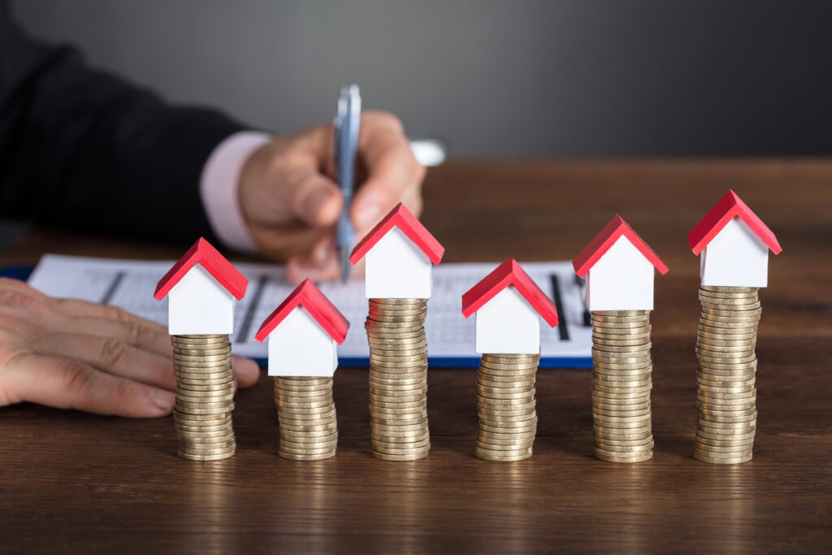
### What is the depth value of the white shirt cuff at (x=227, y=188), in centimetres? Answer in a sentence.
Relative to the camera, the white shirt cuff at (x=227, y=188) sits at a depth of 83.8 cm.

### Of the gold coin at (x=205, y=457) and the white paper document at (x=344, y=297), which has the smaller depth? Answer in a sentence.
Looking at the gold coin at (x=205, y=457) and the white paper document at (x=344, y=297), what sits nearer the lens is the gold coin.

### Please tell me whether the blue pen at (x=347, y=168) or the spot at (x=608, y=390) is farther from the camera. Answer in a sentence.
Between the blue pen at (x=347, y=168) and the spot at (x=608, y=390), the object deeper in the scene is the blue pen at (x=347, y=168).

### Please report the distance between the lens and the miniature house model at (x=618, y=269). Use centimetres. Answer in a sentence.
The camera sees the miniature house model at (x=618, y=269) at a depth of 52.3 cm.

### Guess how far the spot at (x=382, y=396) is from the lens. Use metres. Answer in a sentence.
The spot at (x=382, y=396) appears at a camera distance of 0.537 m.

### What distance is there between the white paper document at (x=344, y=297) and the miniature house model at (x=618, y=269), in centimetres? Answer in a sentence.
The white paper document at (x=344, y=297) and the miniature house model at (x=618, y=269) are 22.3 cm apart.

